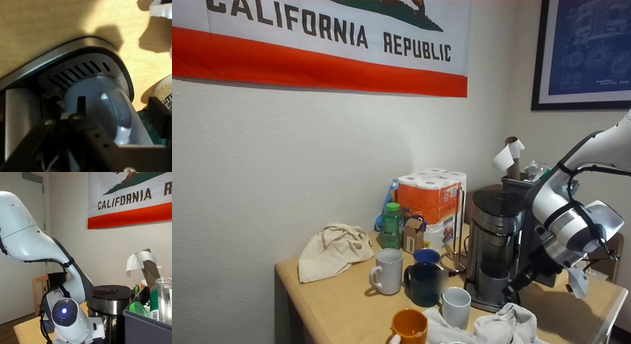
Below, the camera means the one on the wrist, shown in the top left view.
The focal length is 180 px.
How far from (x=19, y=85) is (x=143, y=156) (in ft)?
0.50

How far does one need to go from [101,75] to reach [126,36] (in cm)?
5.2

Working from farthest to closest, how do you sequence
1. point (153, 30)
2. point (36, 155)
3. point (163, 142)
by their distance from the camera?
point (163, 142)
point (153, 30)
point (36, 155)

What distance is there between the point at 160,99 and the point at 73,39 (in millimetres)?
188

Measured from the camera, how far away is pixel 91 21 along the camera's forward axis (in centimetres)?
17.1

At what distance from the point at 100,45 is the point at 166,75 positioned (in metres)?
0.16

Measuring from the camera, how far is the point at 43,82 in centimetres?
19.7

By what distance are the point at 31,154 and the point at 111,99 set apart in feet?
0.35

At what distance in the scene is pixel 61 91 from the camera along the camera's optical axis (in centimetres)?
21.4

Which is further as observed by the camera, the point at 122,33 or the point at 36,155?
the point at 122,33

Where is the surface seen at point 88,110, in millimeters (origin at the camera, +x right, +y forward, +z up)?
(3, 183, -26)

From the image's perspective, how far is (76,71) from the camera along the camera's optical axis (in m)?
0.20

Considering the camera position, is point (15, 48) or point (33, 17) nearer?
point (33, 17)

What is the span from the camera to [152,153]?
91 mm

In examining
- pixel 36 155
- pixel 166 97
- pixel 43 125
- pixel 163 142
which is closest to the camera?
pixel 36 155

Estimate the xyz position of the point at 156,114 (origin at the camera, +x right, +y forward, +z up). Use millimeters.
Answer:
(58, 144, -24)

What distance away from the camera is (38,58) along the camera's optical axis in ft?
0.62

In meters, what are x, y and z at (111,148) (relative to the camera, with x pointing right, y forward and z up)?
(0.012, 0.085, -0.030)

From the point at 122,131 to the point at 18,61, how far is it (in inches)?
5.07

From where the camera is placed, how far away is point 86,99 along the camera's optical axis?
19.0 centimetres

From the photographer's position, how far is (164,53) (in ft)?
0.78

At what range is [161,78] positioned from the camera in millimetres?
291

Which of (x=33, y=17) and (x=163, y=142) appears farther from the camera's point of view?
(x=163, y=142)
